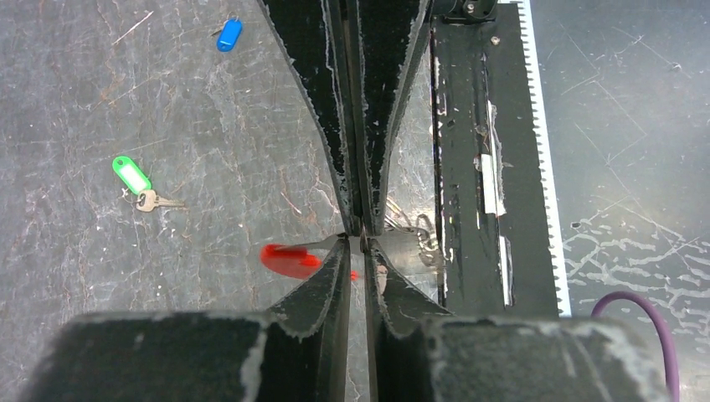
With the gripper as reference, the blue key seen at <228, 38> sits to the left.
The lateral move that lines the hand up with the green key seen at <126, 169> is 0.251 m left.
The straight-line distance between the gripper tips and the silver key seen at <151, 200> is 0.340 m.
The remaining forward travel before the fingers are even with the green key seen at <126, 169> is 0.197 m.
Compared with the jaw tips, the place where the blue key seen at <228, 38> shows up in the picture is higher.
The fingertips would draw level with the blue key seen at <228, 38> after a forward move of 0.372 m.
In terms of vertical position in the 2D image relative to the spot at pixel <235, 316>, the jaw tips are further up.
